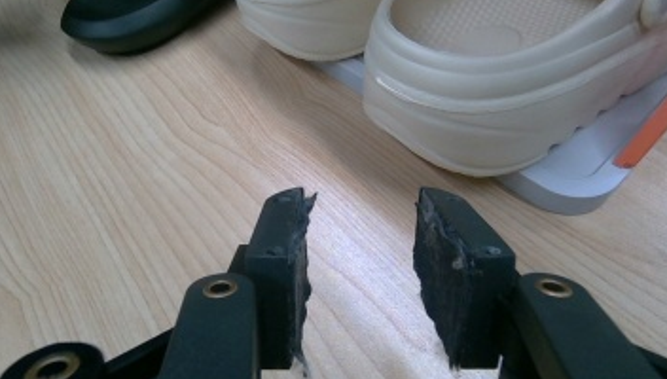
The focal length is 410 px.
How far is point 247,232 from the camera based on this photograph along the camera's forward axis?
0.18 m

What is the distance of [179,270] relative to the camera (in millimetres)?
177

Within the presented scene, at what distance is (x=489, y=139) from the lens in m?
0.15

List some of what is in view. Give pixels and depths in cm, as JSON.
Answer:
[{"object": "table", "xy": [71, 163], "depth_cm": 22.2}, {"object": "clogs", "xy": [499, 59], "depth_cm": 13.6}]

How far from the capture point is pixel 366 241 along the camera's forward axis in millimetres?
176

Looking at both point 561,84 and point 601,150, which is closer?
point 561,84

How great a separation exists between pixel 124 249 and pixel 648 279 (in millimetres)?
217

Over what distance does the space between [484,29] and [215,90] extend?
0.494ft

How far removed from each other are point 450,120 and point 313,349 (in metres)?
0.10

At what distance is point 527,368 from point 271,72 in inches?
8.62

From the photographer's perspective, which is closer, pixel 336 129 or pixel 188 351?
pixel 188 351

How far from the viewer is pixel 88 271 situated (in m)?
0.18

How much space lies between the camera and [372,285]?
164 millimetres

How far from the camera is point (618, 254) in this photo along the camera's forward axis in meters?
0.16

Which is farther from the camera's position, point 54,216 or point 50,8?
point 50,8

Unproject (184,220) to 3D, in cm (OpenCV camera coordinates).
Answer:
(-7.0, 1.5, 19.2)

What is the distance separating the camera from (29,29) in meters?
0.31

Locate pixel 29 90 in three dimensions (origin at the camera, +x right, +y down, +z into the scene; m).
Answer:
(-0.199, -0.065, 0.266)
